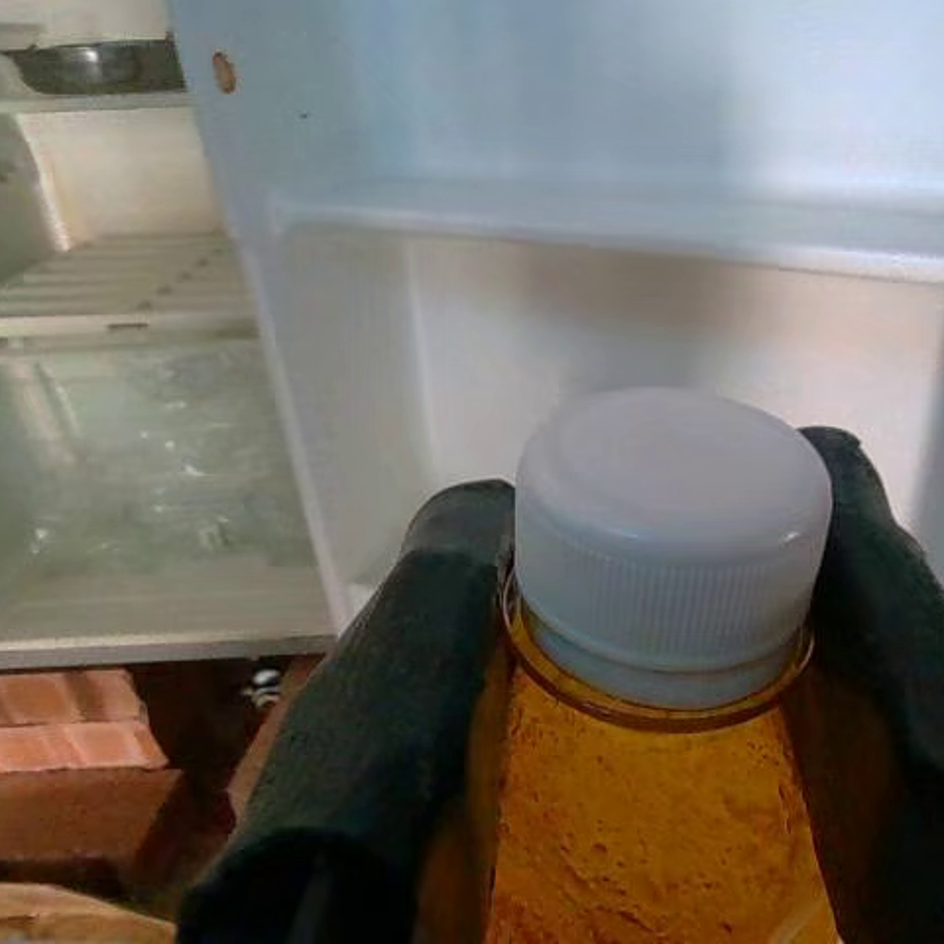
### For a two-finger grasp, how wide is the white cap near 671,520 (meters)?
0.027 m

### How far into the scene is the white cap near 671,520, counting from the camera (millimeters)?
63 mm

